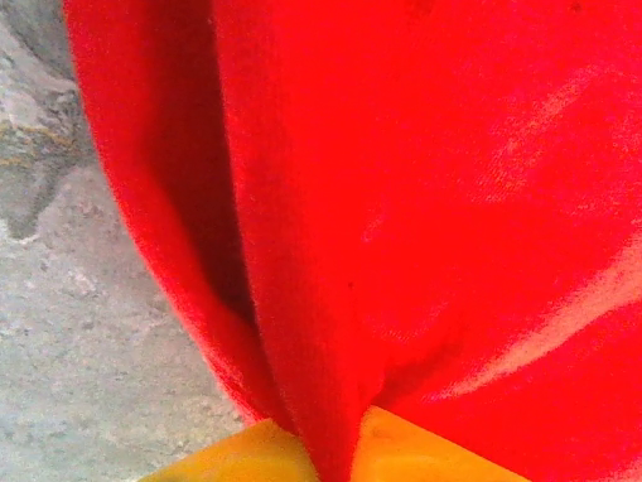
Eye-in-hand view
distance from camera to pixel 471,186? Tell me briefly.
8.7 cm.
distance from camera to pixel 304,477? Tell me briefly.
6.5 cm.
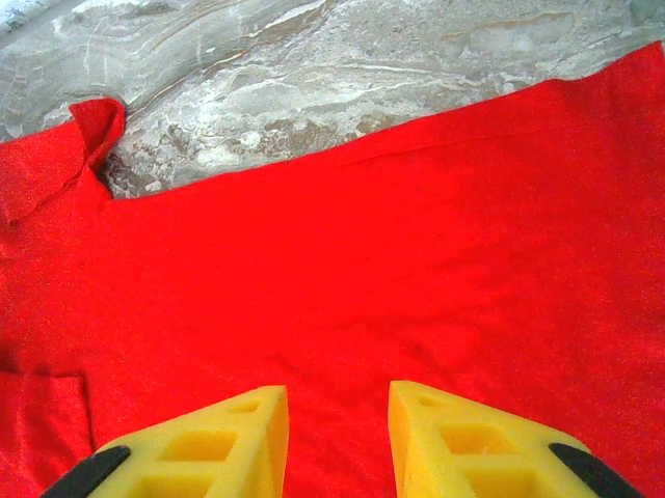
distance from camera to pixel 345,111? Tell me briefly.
25.8 cm.
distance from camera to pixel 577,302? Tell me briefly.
19.3 cm.
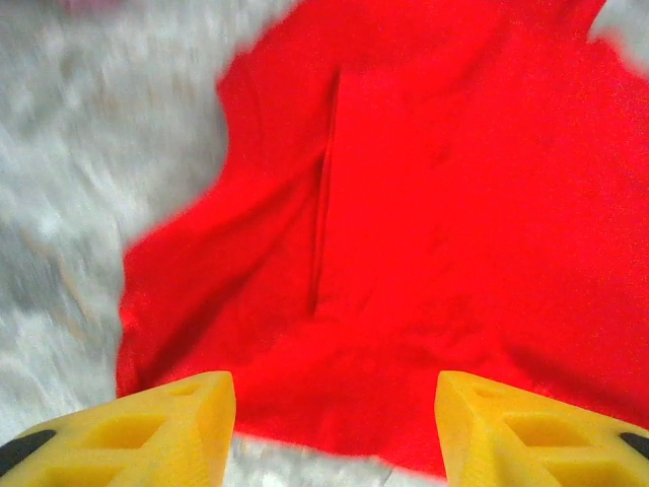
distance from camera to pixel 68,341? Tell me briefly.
21.1 cm.
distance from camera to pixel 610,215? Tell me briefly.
31.7 cm.
